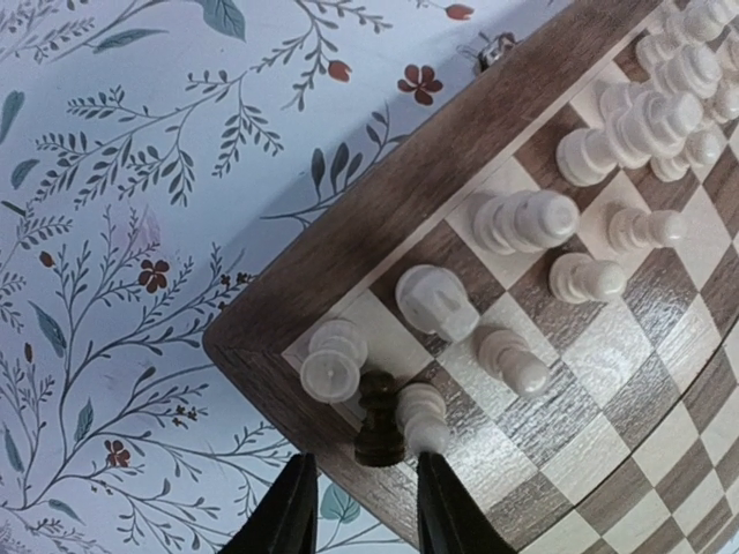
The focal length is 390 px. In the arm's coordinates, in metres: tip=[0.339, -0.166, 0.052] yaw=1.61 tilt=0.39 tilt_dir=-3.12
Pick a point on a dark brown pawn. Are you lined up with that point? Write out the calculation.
Dark brown pawn: at (378, 443)
Where the gripper would land: (367, 453)
Offset right in the image ≈ 0.003 m
Offset up in the image ≈ 0.003 m
Image right, in the arm's axes = (cos(yaw), sin(yaw)) = (cos(1.61), sin(1.61)) = (-0.039, 0.999)
Image up, in the arm's axes = (-sin(yaw), cos(yaw)) = (-0.999, -0.039)
Move = offset right × image right + offset up × image up = 0.003 × (-0.039, 0.999) + 0.003 × (-0.999, -0.039) = (-0.003, 0.003) m
Goal = tip + move = (0.339, -0.166) + (-0.003, 0.003) = (0.336, -0.163) m
Length of the move = √((-0.003)² + 0.003²) = 0.004 m
Lined up (within 0.02 m)? 0.004 < 0.02, so yes
